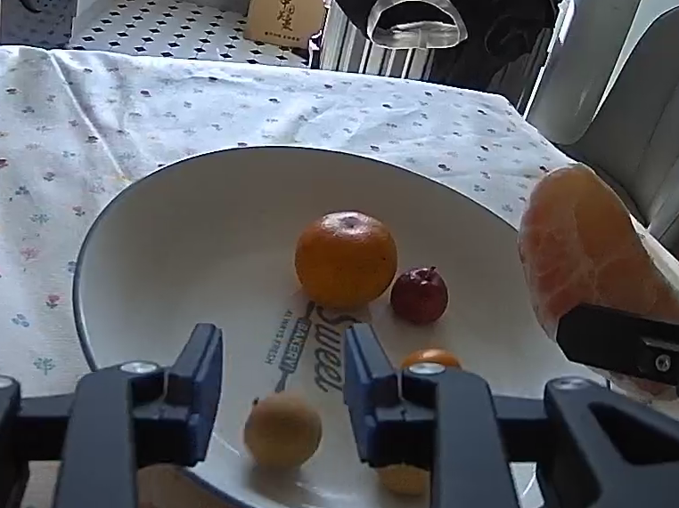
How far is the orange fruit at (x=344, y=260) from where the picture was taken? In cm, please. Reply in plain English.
The distance between the lens and the orange fruit at (x=344, y=260) is 26.8 centimetres.
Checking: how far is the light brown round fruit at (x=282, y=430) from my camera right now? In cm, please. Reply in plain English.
Judging by eye, the light brown round fruit at (x=282, y=430) is 19.8 centimetres from the camera.
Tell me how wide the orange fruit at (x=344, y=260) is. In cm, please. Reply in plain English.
The orange fruit at (x=344, y=260) has a width of 4.3 centimetres.
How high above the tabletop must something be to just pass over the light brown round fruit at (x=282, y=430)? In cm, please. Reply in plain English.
Measured up from the tabletop, the highest point of the light brown round fruit at (x=282, y=430) is at 3.1 centimetres.
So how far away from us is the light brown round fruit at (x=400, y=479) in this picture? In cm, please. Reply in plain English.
The camera sees the light brown round fruit at (x=400, y=479) at a depth of 20.1 centimetres.
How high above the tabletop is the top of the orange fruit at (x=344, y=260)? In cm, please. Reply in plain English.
The top of the orange fruit at (x=344, y=260) is 4.2 centimetres above the tabletop.
